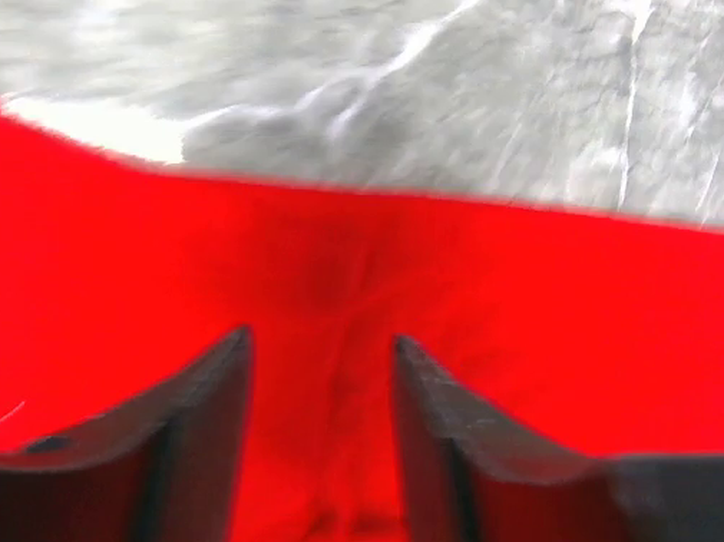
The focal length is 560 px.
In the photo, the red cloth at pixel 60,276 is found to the left of the gripper.
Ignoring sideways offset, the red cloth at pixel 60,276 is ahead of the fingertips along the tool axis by 5 centimeters.
